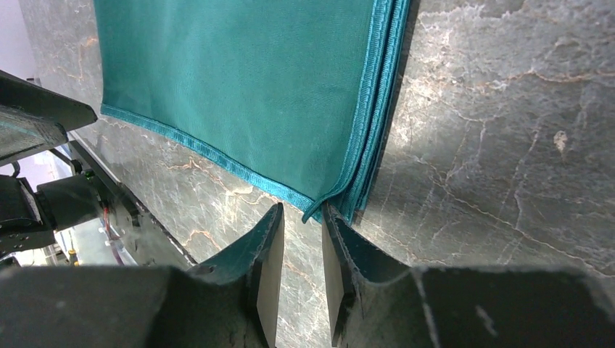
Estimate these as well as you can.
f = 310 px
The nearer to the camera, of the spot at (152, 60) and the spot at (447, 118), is the spot at (447, 118).
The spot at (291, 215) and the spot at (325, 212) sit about 2.3 in from each other.
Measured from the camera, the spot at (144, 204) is 13.7 in away.
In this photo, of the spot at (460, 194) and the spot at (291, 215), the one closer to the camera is the spot at (460, 194).
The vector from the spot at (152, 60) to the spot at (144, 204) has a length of 7.0 in.
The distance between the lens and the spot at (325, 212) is 5.2 in.
